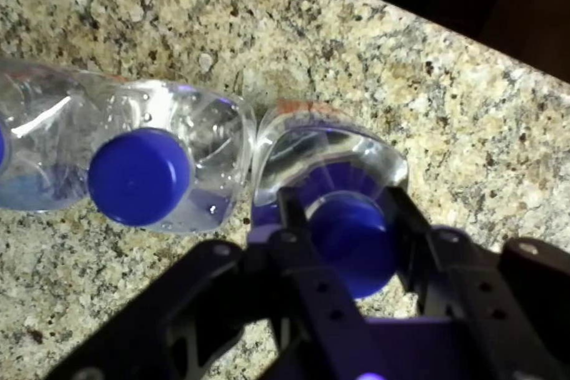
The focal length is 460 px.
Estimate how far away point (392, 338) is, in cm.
9.1
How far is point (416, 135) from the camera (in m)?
0.317
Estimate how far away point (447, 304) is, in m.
0.103
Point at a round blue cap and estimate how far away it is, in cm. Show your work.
Pixel: (347, 220)
Edge pixels: (324, 202), (388, 280)
Apparent size = sqrt((388 - 324)**2 + (280 - 202)**2) = 101 px
Real size ~ 3.3 cm
Distance from the camera = focal length * real size / apparent size = 460 * 3.3 / 101 = 15.0 cm
